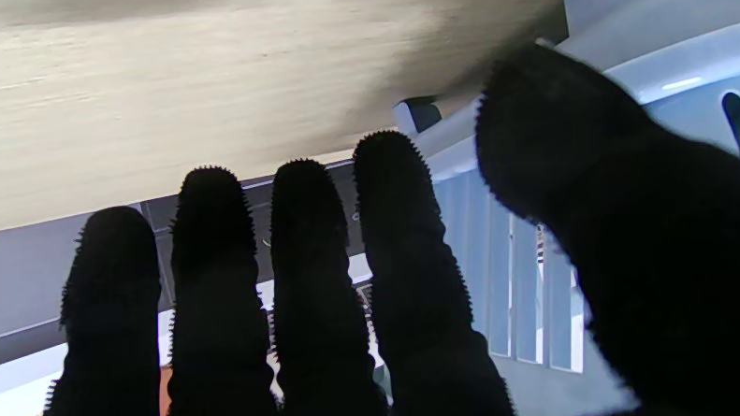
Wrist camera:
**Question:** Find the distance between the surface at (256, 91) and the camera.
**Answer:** about 261 mm

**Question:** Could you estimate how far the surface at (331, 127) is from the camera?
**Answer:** about 380 mm

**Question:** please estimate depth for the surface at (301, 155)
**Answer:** about 443 mm

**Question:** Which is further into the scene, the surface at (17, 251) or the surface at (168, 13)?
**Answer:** the surface at (17, 251)

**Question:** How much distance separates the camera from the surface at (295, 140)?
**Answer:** about 386 mm

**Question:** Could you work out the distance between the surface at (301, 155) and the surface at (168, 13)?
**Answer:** about 277 mm

